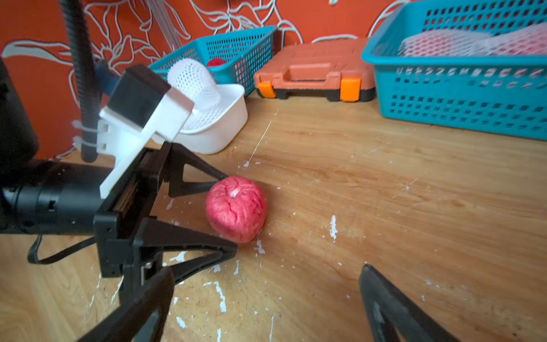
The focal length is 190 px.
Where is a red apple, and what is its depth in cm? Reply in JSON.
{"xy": [236, 201], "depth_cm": 21.2}
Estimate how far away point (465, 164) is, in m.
0.240
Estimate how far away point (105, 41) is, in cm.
61.1
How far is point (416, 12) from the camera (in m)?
0.379
